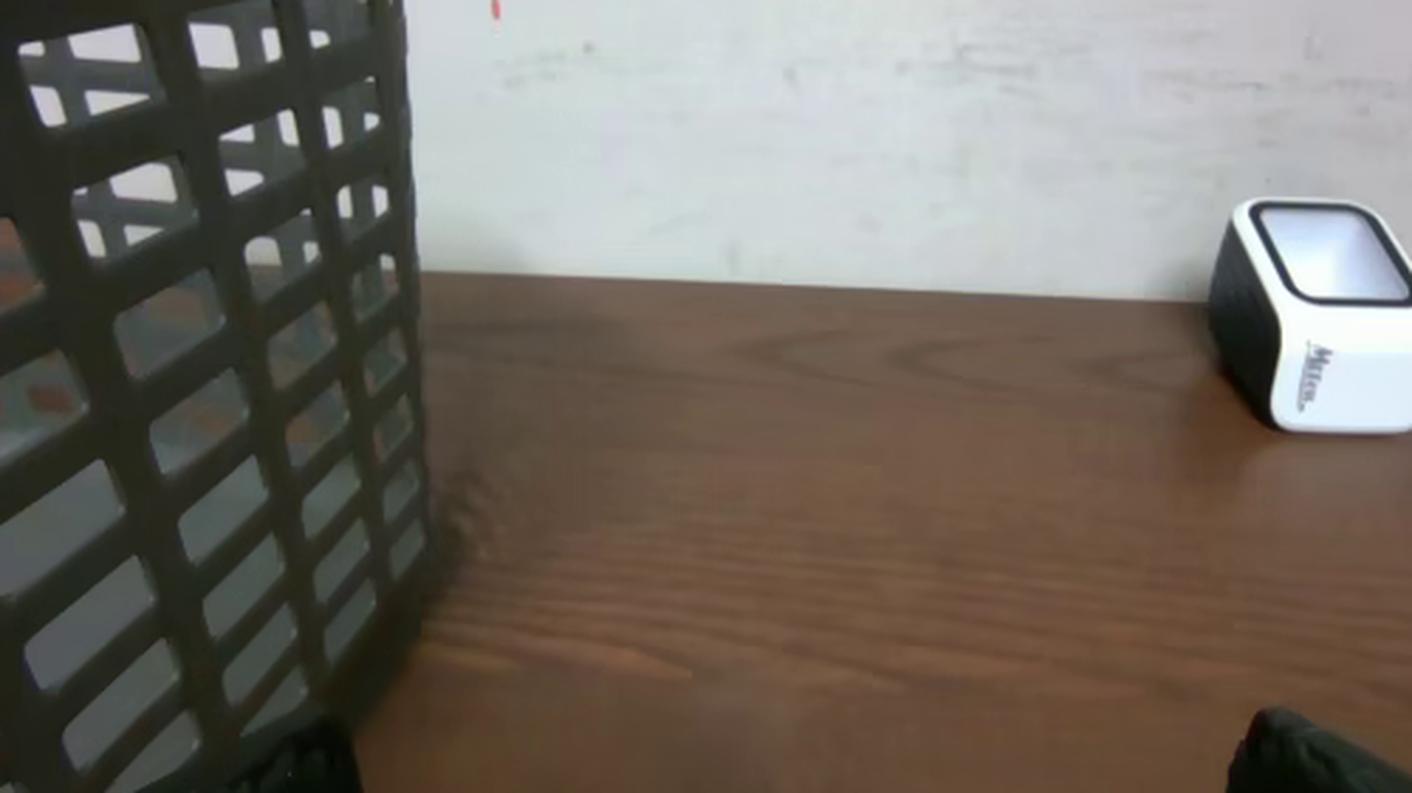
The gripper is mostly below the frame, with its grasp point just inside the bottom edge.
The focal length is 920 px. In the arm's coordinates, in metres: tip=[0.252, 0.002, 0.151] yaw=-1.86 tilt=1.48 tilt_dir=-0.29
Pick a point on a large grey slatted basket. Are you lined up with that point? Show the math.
Large grey slatted basket: at (156, 515)
Where the gripper would land, going straight down: below the picture
Error right in the picture ≈ -0.128 m
Error up in the picture ≈ 0.086 m
Picture right, in the arm's axes = (cos(yaw), sin(yaw)) = (cos(-1.86), sin(-1.86)) = (-0.285, -0.958)
Picture up, in the arm's axes = (-sin(yaw), cos(yaw)) = (0.958, -0.285)
Move = error right × picture right + error up × picture up = -0.128 × (-0.285, -0.958) + 0.086 × (0.958, -0.285) = (0.119, 0.098) m
Target = tip + move = (0.252, 0.002) + (0.119, 0.098) = (0.371, 0.100) m
Length of the move = √(0.119² + 0.098²) = 0.154 m
Lined up (within 0.02 m)? 0.154 ≥ 0.02, so no
